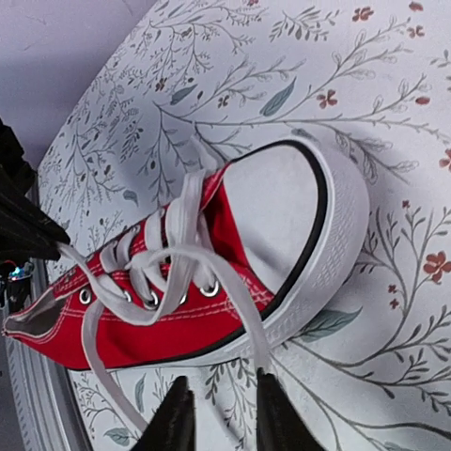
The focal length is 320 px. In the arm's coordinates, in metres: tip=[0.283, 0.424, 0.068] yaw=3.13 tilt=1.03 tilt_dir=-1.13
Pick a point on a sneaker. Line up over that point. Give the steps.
Sneaker: pixel (256, 244)
Spot straight below the gripper: (299, 376)
Error right in the picture ~ 0.005 m, ignoring height (the point only appears left of the landing spot because of the viewpoint)
Error up in the picture ~ 0.052 m
Picture right, in the arm's axes = (cos(yaw), sin(yaw)) = (cos(3.13), sin(3.13)) = (-1.000, 0.012)
Picture up, in the arm's axes = (-sin(yaw), cos(yaw)) = (-0.012, -1.000)
Move = error right * picture right + error up * picture up = 0.005 * (-1.000, 0.012) + 0.052 * (-0.012, -1.000) = (-0.006, -0.052) m
Target = tip + move = (0.283, 0.424) + (-0.006, -0.052) = (0.277, 0.372) m
Length of the move = sqrt((-0.006)**2 + (-0.052)**2) = 0.052 m
Lined up to begin with (within 0.02 m)? 0.052 >= 0.02, so no
